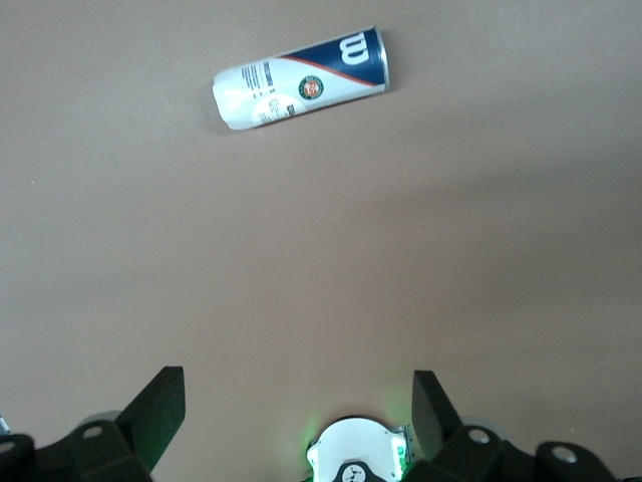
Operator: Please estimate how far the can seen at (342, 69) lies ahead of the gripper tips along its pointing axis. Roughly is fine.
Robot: about 31 centimetres
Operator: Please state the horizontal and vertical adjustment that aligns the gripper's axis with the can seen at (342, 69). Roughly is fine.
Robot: right by 3 centimetres, up by 24 centimetres
